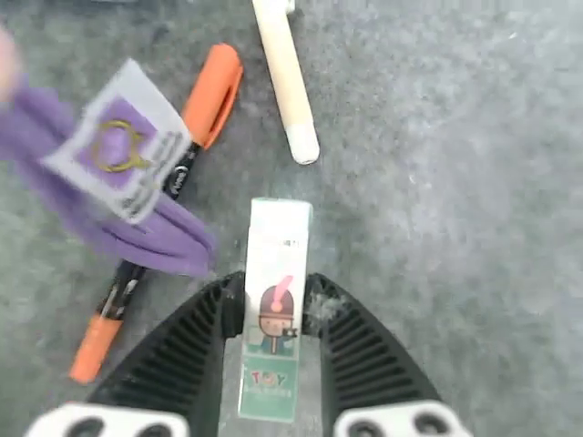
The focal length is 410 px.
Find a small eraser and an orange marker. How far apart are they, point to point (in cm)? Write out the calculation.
Small eraser: at (278, 240), depth ≈ 12.2 cm
Orange marker: at (205, 101), depth ≈ 16.3 cm
Offset in the image plane ≈ 6.2 cm
Depth offset = 16.3 - 12.2 = 4.1 cm
Straight-line distance = √(offset in the image plane² + depth offset²) = √(6.2² + 4.1²) = 7.4 cm
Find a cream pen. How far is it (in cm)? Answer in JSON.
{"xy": [284, 76], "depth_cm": 17.2}
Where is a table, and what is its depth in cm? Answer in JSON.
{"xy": [455, 182], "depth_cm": 18.0}
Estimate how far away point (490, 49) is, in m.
0.188
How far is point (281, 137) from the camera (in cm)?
18.0
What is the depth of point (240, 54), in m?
0.184
